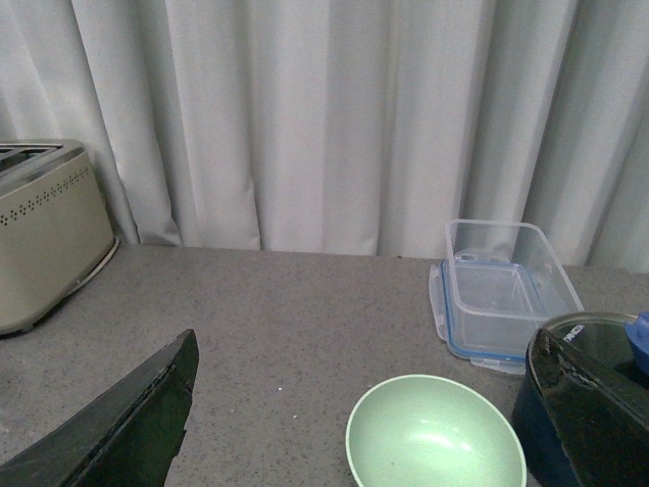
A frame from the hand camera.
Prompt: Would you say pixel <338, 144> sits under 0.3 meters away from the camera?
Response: Nope

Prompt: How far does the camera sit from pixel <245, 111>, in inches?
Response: 21.6 inches or so.

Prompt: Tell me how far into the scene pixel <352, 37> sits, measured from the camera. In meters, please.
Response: Looks like 0.486 meters.

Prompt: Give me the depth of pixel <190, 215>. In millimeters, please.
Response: 647 millimeters, roughly.

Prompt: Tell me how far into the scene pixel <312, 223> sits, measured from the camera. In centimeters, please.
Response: Maybe 61.9 centimeters.

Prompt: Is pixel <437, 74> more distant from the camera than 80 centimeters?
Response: Nope

